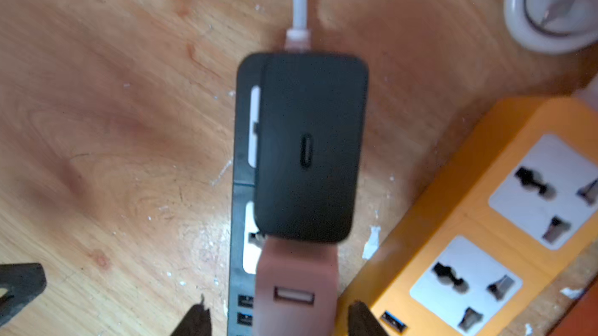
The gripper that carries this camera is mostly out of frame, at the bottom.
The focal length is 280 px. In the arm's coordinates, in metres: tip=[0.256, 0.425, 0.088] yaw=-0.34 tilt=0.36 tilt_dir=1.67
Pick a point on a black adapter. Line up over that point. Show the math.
Black adapter: at (309, 145)
Where the gripper would land: (283, 303)
Gap right in the picture ≈ 0.008 m
Gap up in the picture ≈ 0.053 m
Picture right, in the arm's axes = (cos(yaw), sin(yaw)) = (cos(-0.34), sin(-0.34)) = (0.943, -0.333)
Picture up, in the arm's axes = (-sin(yaw), cos(yaw)) = (0.333, 0.943)
Move = gap right × picture right + gap up × picture up = 0.008 × (0.943, -0.333) + 0.053 × (0.333, 0.943) = (0.025, 0.047) m
New position = tip + move = (0.256, 0.425) + (0.025, 0.047) = (0.281, 0.472) m
Distance to move = √(0.025² + 0.047²) = 0.053 m
Lined up already (within 0.02 m)? 0.053 ≥ 0.02, so no
